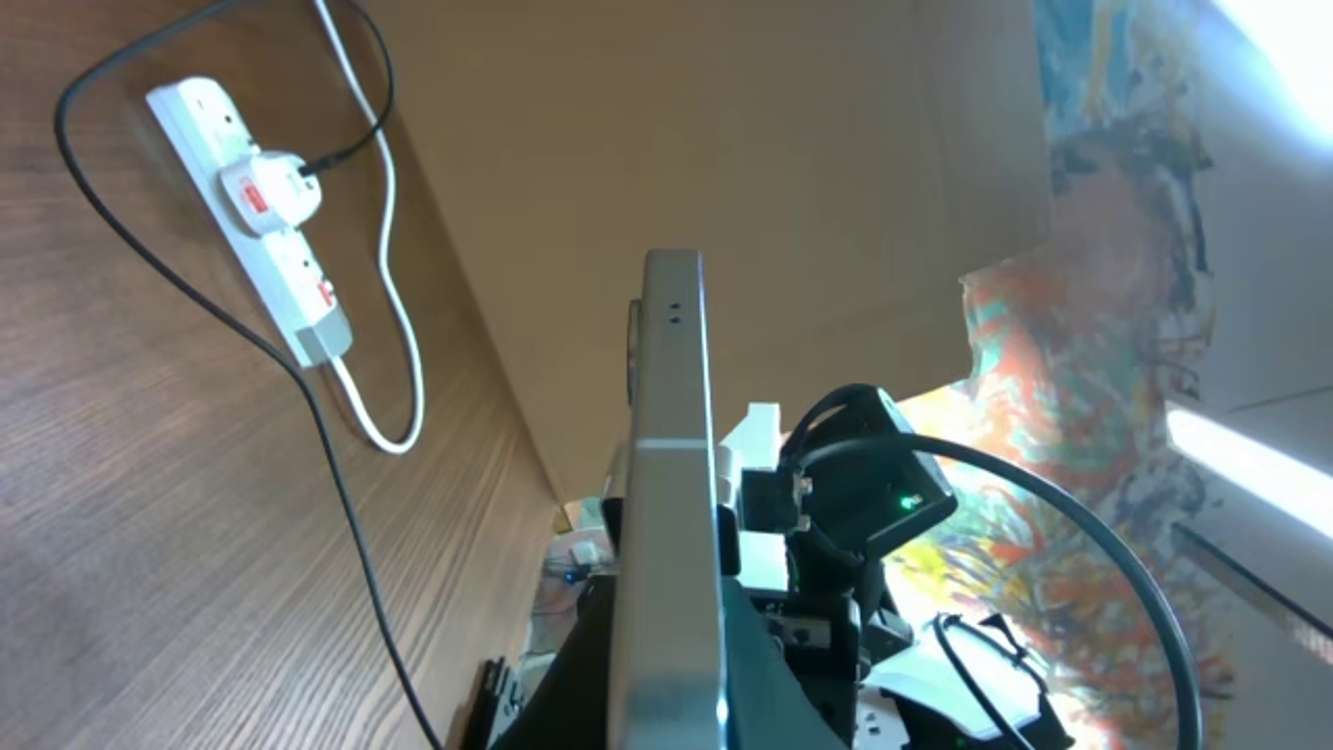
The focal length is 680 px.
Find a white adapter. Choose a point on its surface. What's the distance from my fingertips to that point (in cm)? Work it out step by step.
Where the fingertips would meet: at (661, 615), depth ≈ 9.5 cm
White adapter: at (192, 105), depth ≈ 43.0 cm
Ahead = object depth - fingertip depth = 43.0 - 9.5 = 33.5 cm
Right of the fingertips ≈ -30.5 cm
Down from the fingertips ≈ -20.8 cm
Straight-line distance = sqrt(ahead^2 + right^2 + down^2) = sqrt(33.5^2 + (-30.5)^2 + (-20.8)^2) = 49.9 cm
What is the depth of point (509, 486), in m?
0.85
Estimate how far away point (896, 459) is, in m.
0.28
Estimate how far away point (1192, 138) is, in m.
2.28
